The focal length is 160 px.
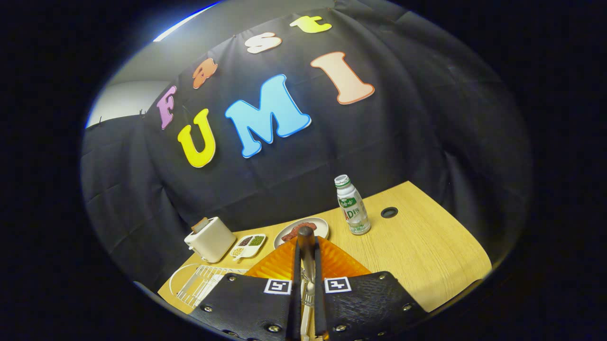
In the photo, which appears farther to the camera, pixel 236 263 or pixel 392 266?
pixel 236 263

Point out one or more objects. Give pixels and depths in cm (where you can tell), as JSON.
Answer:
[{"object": "white wire dish rack", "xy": [201, 282]}, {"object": "spoon", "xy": [306, 237], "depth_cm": 10.6}, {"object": "small divided dish", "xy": [248, 245], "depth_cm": 53.7}, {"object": "white drink bottle", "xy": [353, 205], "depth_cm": 34.6}, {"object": "ribbed orange plate", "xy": [344, 265], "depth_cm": 8.7}, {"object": "wooden table", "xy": [427, 246], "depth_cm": 22.1}]

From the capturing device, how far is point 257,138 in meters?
0.632

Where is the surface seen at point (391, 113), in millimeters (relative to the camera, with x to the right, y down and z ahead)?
(330, -290, 508)

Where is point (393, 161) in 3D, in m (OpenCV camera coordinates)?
(0.343, -0.072, 0.561)

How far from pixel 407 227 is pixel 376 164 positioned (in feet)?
1.082

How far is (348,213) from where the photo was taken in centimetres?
35.7

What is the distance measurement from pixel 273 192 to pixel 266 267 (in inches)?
23.97

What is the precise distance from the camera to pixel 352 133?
557 mm

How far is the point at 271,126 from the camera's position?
1.987ft

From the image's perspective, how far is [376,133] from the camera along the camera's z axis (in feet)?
1.775

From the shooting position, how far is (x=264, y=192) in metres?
0.689

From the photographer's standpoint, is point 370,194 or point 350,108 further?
point 370,194

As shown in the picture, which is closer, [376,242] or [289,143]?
[376,242]

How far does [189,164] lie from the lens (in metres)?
0.713

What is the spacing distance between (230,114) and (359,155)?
625 mm

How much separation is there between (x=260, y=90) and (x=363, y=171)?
601 mm

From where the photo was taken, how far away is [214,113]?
0.630 meters
